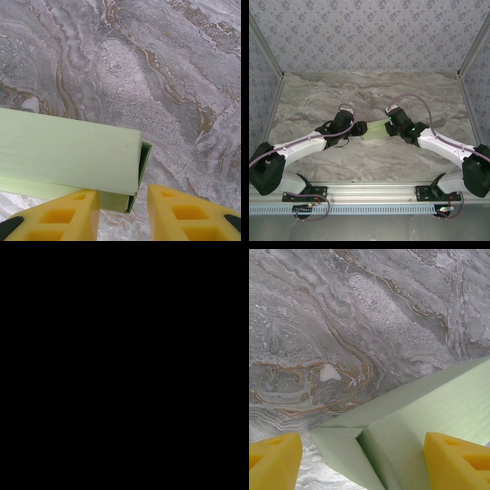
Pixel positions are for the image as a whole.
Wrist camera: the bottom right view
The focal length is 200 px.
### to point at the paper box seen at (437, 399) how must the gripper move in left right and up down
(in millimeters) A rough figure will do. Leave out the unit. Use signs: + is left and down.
[-43, -8]

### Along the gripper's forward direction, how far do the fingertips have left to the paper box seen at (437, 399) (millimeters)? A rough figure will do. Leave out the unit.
25

